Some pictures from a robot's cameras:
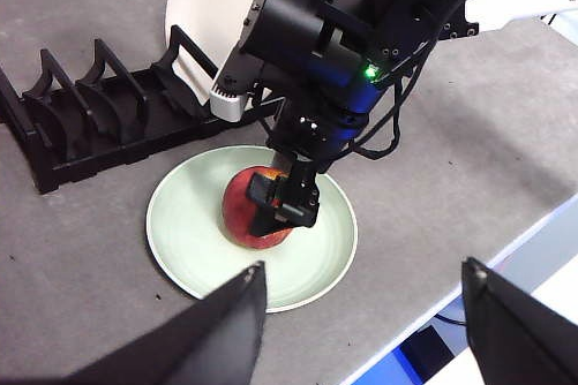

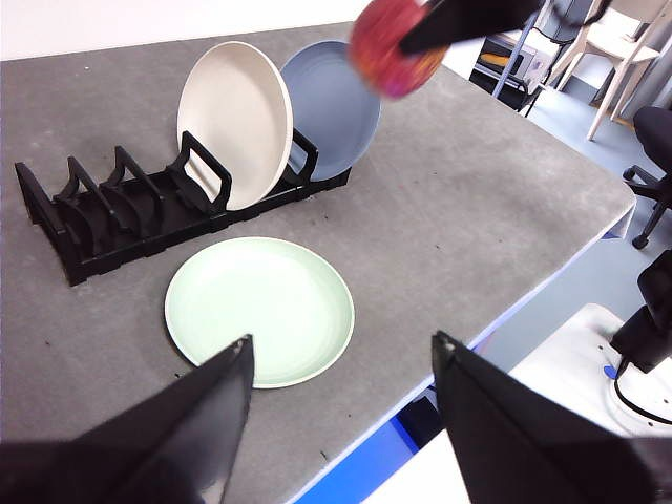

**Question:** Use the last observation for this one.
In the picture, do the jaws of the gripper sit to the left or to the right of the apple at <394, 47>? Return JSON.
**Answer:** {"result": "left"}

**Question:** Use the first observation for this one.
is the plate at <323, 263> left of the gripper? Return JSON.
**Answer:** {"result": true}

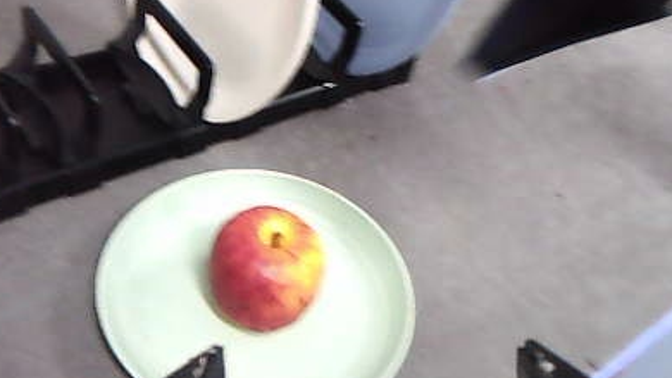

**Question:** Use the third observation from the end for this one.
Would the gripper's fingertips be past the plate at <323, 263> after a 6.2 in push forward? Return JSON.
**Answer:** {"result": false}

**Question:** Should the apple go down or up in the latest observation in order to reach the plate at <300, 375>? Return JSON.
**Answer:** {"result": "down"}

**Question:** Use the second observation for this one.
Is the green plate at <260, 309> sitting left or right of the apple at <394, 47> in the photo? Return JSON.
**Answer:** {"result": "left"}

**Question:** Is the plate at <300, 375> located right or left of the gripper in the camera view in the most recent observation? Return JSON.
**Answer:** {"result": "left"}

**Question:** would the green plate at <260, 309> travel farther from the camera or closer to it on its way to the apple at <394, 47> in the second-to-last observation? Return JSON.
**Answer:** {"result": "closer"}

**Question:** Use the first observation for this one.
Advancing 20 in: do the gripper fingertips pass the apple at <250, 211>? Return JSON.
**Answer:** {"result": true}

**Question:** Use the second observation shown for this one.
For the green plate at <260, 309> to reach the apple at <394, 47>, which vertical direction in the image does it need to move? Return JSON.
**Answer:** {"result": "up"}

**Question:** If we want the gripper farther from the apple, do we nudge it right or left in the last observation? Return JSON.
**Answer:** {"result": "right"}

